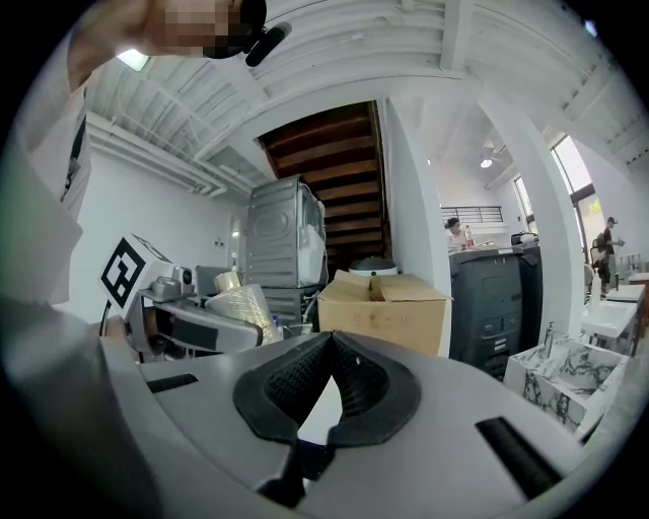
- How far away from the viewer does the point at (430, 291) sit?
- 597 mm.
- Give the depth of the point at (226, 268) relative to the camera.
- 2318 mm.
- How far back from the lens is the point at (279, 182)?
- 1117 mm.
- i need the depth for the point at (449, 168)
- 4515 mm.
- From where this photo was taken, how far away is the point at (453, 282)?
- 847 mm.
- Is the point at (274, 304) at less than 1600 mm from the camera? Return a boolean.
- True
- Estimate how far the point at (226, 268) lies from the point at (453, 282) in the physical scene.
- 2978 mm.
